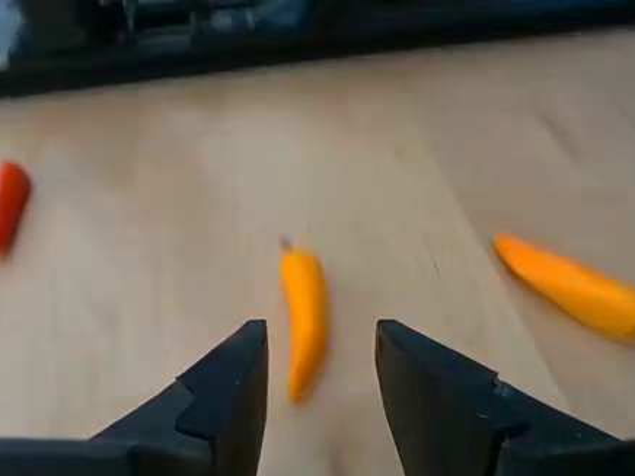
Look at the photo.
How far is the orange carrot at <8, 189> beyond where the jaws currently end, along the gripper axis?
11.0 centimetres
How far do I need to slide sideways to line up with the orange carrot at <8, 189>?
Left by 13.2 centimetres
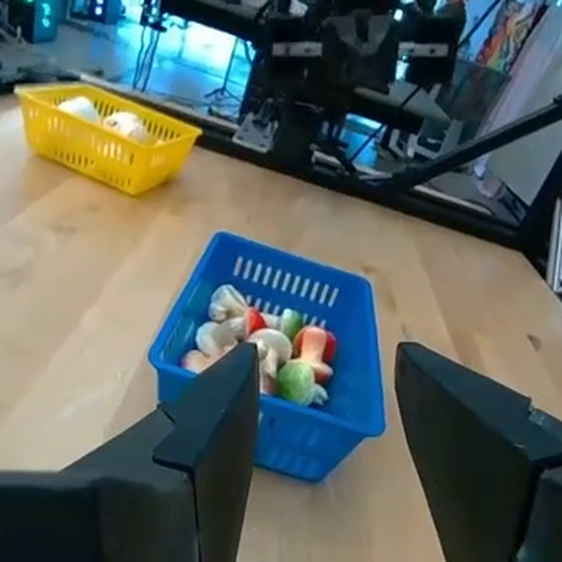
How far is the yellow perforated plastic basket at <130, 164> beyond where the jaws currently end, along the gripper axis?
39.3 centimetres
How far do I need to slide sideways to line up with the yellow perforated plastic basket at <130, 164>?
Left by 15.6 centimetres
